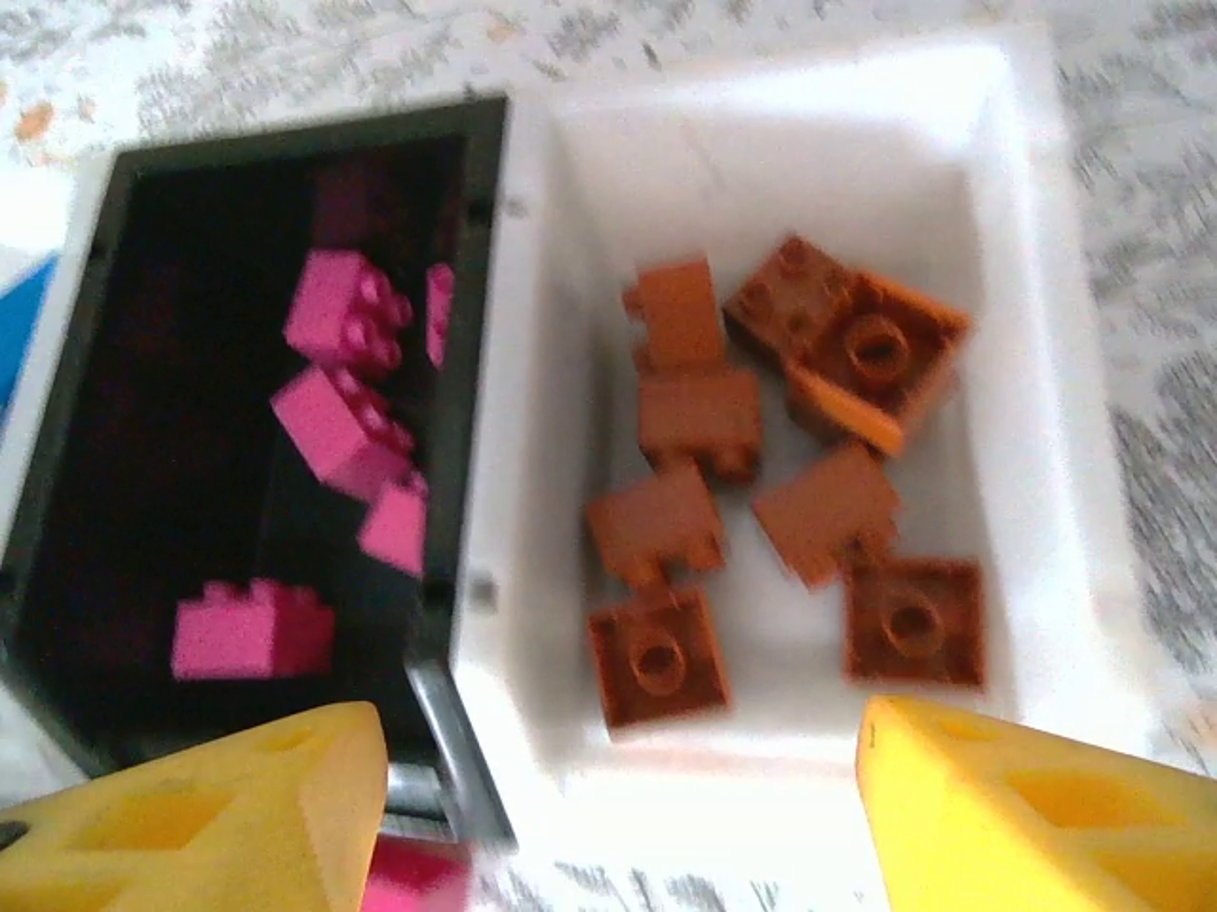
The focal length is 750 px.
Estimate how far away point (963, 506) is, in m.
0.20
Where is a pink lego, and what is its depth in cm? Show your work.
Location: (269, 631)
Edges: (251, 584), (253, 677)
Size in the image = sqrt((253 - 251)^2 + (677 - 584)^2) = 93 px
Actual size: about 2.6 cm
Depth = focal length * actual size / size in the image = 750 * 2.6 / 93 = 21.0 cm
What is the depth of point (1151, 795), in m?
0.07
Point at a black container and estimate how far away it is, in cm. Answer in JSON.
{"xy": [166, 485], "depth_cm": 21.5}
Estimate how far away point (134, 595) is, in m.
0.20
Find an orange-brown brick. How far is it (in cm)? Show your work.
Location: (653, 645)
Edges: (645, 595), (669, 717)
Size in the image = sqrt((669 - 645)^2 + (717 - 595)^2) = 124 px
Actual size: about 3.1 cm
Depth = focal length * actual size / size in the image = 750 * 3.1 / 124 = 18.8 cm
